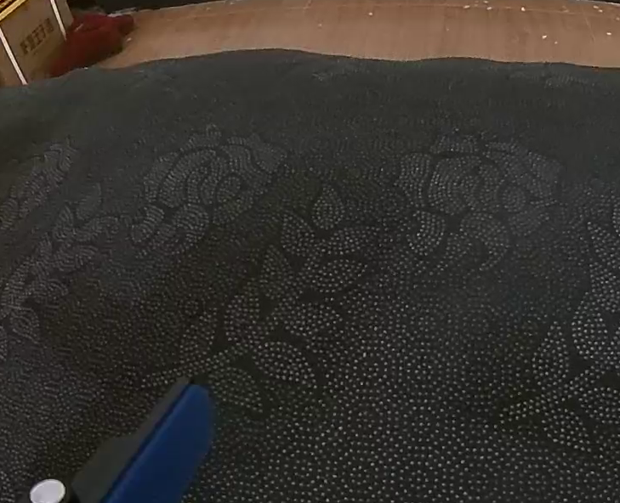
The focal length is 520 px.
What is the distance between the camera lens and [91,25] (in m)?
1.42

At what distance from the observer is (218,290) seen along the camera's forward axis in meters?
0.27

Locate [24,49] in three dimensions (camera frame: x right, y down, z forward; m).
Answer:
(-0.895, -0.575, 1.312)

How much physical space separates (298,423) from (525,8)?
55.62 inches

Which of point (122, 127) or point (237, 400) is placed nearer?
point (237, 400)

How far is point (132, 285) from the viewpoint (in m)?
0.28

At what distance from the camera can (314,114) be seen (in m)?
0.34

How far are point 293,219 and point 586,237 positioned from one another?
158 millimetres

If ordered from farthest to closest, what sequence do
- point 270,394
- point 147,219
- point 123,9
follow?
point 123,9, point 147,219, point 270,394

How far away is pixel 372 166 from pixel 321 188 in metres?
0.03

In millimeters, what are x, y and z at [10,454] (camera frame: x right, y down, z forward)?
(-163, 104, 226)

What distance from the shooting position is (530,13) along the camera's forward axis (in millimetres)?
1237

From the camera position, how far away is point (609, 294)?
0.22 metres

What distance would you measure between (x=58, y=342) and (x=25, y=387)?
3.2cm

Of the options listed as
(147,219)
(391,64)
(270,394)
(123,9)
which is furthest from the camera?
(123,9)

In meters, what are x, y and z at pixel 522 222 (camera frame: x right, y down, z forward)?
(0.111, -0.015, 0.256)

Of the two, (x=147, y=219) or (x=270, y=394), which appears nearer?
(x=270, y=394)

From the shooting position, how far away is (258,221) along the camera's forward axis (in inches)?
11.42

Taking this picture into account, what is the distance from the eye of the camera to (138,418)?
0.750ft

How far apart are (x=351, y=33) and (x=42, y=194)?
3.642ft

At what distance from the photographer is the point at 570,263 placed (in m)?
0.23

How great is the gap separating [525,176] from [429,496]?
0.607 feet

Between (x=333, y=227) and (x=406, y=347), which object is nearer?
(x=406, y=347)
